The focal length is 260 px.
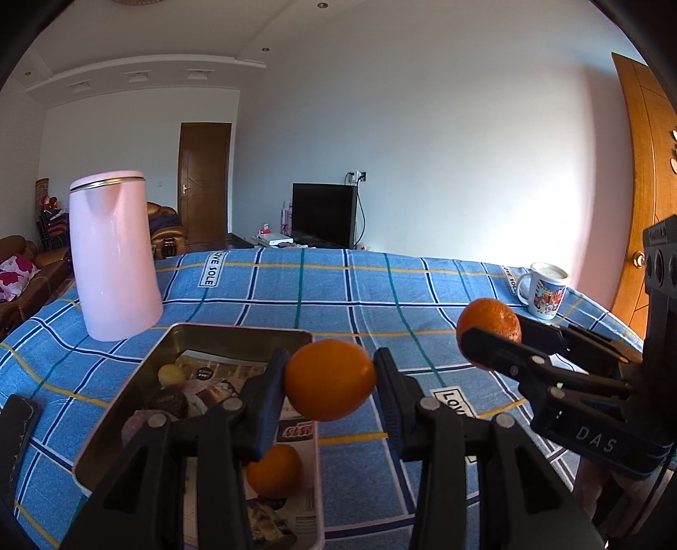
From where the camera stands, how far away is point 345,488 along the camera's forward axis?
0.139m

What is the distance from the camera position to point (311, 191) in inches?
75.84

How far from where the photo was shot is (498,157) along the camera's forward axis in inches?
37.79

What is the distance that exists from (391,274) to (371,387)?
0.369 metres

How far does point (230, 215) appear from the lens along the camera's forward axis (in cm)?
416.5

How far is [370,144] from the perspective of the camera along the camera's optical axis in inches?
62.46

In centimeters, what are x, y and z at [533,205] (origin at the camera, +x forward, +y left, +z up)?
(88.6, -94.5, 39.0)

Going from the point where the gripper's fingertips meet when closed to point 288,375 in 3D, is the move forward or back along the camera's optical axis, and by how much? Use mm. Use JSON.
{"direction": "back", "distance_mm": 32}

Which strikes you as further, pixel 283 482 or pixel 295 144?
pixel 295 144

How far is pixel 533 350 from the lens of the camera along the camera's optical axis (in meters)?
0.098

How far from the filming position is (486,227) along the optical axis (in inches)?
44.22

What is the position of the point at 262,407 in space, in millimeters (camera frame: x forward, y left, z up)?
(76, 22, -39)

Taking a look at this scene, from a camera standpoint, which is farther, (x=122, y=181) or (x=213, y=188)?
(x=213, y=188)

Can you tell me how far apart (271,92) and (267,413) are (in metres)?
3.570

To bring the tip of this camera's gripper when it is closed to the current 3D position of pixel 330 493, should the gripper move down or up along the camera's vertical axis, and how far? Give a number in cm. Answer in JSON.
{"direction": "down", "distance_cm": 10.3}

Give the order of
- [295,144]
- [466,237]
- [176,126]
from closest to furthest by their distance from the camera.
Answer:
[466,237] < [295,144] < [176,126]

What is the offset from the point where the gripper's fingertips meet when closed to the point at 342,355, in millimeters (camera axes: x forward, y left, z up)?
(-28, -5, 8)

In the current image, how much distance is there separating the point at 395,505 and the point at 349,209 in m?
1.651

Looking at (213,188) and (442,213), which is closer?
(442,213)

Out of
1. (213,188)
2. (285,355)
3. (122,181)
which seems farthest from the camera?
(213,188)

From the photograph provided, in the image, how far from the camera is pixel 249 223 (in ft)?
11.680

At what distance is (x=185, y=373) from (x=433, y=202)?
4.777 ft

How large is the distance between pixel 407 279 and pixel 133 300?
0.440m

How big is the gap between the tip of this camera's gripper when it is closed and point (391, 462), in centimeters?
10.7

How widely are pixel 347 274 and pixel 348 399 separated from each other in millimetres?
353

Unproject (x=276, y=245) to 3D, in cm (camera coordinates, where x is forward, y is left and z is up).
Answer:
(207.5, 45.3, 36.0)

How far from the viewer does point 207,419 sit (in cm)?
6.7
